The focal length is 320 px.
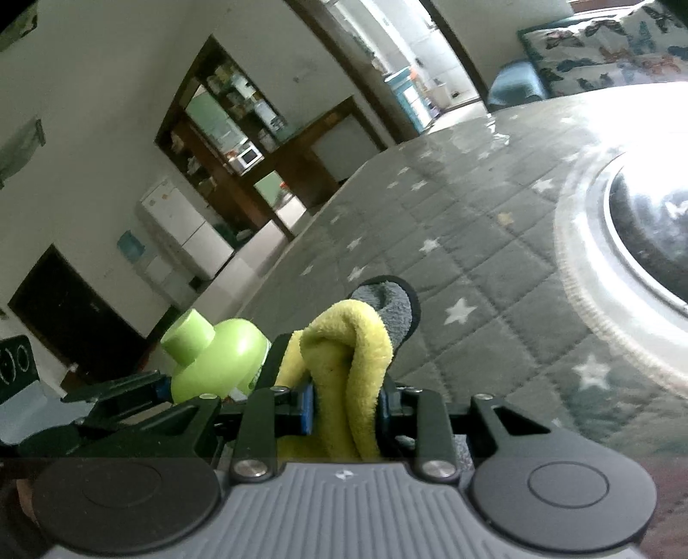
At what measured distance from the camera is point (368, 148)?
234.2 centimetres

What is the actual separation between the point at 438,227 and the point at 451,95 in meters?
4.09

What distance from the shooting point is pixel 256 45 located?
1.92 meters

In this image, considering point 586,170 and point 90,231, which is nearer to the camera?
point 586,170

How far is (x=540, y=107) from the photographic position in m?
0.36

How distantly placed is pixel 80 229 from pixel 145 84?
1944 mm

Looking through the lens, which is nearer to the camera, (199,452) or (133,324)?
(199,452)

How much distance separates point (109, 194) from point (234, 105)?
6.691ft

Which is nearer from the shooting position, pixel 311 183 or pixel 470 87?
pixel 311 183

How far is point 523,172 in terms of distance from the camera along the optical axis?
27.9 centimetres

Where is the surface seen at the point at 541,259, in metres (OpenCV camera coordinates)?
(0.141, -0.027, 0.196)

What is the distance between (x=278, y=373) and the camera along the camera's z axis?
4.54 inches

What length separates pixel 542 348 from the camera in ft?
0.51

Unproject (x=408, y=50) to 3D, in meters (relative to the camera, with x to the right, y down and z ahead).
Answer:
(0.848, -3.207, 3.168)

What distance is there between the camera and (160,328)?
370.3 centimetres

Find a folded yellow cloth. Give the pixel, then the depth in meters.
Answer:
[353, 357], 0.109 meters

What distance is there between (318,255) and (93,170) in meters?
4.31

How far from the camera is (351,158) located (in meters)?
2.50
